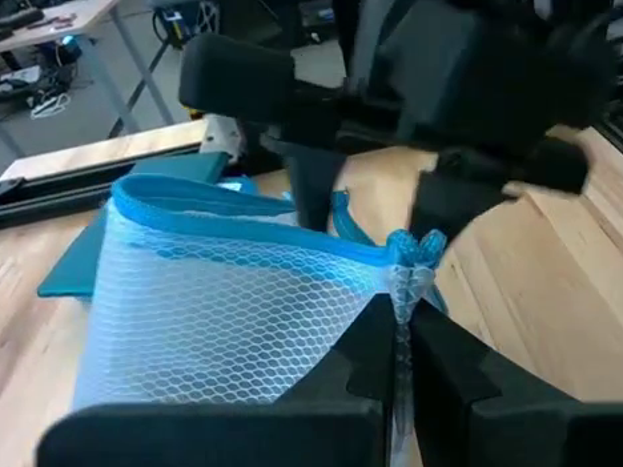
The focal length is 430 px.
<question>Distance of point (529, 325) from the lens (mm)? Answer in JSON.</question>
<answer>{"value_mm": 294}</answer>
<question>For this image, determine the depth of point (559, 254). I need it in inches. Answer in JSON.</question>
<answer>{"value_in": 13.1}</answer>
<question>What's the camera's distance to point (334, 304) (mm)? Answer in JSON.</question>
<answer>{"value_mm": 127}</answer>
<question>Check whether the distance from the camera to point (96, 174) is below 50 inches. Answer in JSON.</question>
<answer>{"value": true}</answer>
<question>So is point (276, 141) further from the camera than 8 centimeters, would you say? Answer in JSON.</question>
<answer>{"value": true}</answer>
